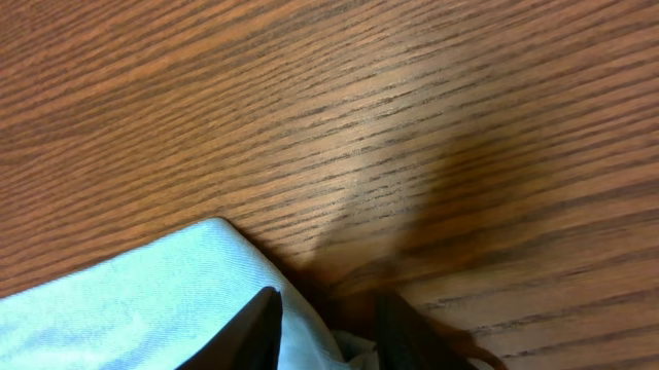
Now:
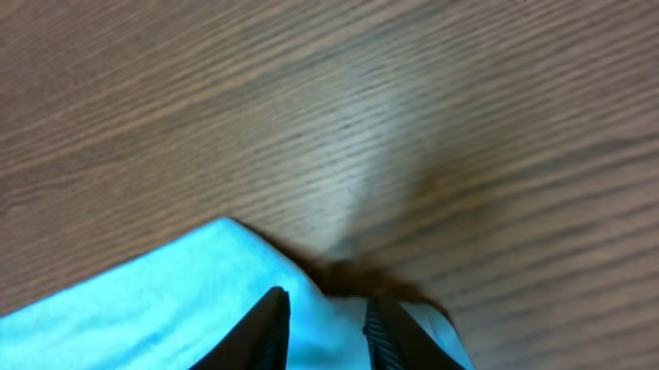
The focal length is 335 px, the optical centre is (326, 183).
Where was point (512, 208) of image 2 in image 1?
[639, 234]
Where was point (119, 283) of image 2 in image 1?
[79, 291]
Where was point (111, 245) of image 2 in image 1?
[71, 242]
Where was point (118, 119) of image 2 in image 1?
[84, 80]
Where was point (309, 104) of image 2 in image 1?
[337, 65]
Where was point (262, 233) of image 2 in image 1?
[261, 243]
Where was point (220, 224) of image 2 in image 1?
[207, 226]
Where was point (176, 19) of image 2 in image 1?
out of view
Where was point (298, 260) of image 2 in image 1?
[308, 283]
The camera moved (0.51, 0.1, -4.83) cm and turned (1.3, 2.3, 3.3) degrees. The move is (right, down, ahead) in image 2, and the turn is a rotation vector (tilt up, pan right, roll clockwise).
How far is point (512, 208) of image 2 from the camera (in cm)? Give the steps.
In image 1: (639, 234)
Lens distortion: small
Corrected for the turn = (639, 234) rotated by (-1.3, -2.3, -3.3) degrees = (618, 223)
Disparity in x = 618 - 512 = 106 px
Pixels from centre = 618 - 326 = 292 px
Depth = (focal length * move right - pixels from centre * move ahead) / disparity = (335 * 0.51 - 292 * (-4.83)) / 106 = (170.85 - (-1410.36)) / 106 = 1581.21 / 106 = 14.9 cm
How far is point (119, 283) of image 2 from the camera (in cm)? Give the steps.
In image 1: (79, 291)
Lens distortion: small
Corrected for the turn = (79, 291) rotated by (-1.3, -2.3, -3.3) degrees = (63, 318)
Disparity in x = 63 - 119 = -56 px
Pixels from centre = 63 - 326 = -263 px
Depth = (focal length * move right - pixels from centre * move ahead) / disparity = (335 * 0.51 - (-263) * (-4.83)) / (-56) = (170.85 - 1270.29) / (-56) = -1099.44 / (-56) = 19.6 cm
